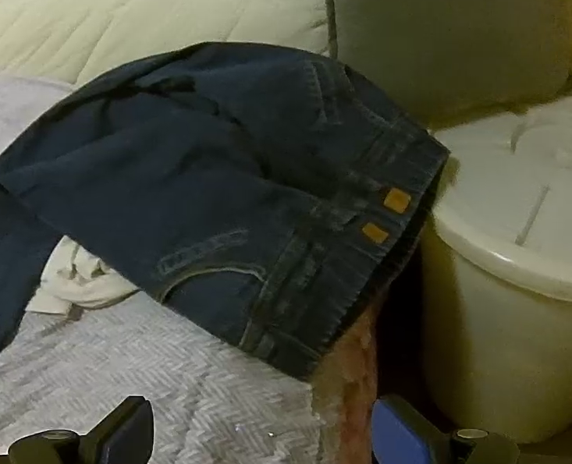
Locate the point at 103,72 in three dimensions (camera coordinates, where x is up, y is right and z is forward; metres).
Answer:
(0.245, -0.274, 0.829)

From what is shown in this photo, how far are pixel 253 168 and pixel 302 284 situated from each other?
0.499ft

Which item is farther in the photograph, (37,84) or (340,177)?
(37,84)

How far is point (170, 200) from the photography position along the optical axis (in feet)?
2.149

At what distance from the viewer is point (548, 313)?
68.6 centimetres

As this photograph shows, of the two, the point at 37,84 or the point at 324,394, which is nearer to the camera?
the point at 324,394

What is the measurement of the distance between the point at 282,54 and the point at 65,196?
333mm

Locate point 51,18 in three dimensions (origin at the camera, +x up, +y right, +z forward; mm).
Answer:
(353, -375, 848)

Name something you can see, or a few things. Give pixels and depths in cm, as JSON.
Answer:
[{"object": "white lidded bin", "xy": [563, 258], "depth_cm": 64.5}, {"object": "jeans", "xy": [197, 203], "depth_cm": 64.6}, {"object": "pale garment", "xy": [79, 278], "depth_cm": 65.5}]

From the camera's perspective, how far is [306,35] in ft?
2.541

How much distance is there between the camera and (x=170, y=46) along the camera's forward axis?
0.796 meters

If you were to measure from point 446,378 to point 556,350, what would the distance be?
235 millimetres

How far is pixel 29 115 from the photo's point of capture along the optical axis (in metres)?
0.862

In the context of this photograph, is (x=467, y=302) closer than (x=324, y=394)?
No

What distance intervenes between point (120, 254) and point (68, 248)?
90mm

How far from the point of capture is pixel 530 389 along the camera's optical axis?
2.695 feet

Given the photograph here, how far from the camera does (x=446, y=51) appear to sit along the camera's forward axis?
2.567ft

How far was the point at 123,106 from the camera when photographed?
75.7 cm
